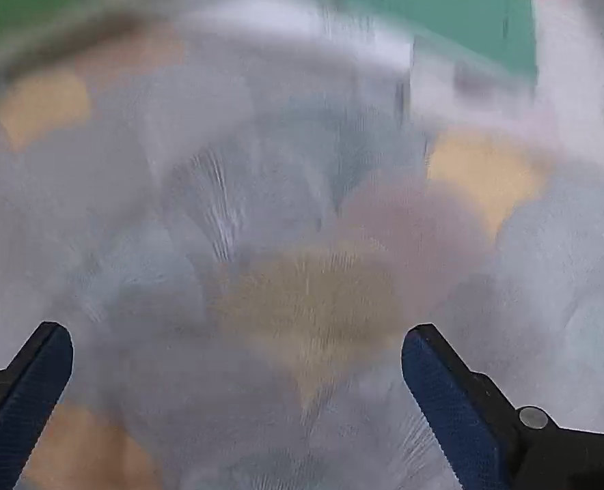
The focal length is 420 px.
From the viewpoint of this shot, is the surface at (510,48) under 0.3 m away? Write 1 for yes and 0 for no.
1
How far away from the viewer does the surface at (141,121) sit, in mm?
144 mm.
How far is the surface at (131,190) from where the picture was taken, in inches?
The camera is 5.3 in from the surface at (131,190).
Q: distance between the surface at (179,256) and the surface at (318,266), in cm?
About 4.4 cm apart.
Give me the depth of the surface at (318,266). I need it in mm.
I'd say 134 mm.
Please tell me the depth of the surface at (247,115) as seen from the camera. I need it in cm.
I'd estimate 14.8 cm.
